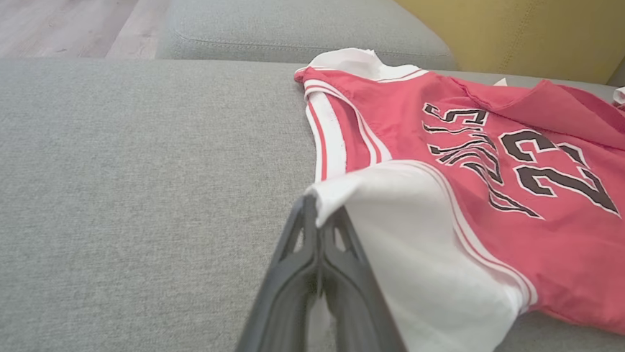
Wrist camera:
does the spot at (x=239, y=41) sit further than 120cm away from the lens no
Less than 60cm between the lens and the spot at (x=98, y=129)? yes
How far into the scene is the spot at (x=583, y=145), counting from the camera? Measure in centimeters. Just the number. 30.4
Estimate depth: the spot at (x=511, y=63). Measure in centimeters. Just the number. 64.5
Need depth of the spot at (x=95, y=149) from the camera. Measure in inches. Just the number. 9.6
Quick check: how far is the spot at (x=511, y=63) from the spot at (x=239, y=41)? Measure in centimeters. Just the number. 49.7
